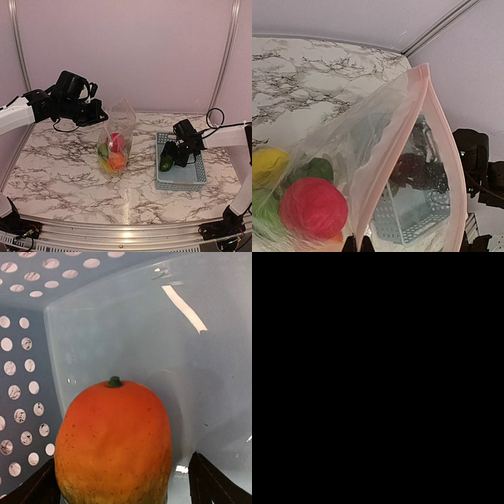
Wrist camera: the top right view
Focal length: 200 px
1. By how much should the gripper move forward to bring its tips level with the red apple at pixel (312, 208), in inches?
About 3.3 inches.
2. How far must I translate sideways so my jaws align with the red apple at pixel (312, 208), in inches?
Just about 1.8 inches left.
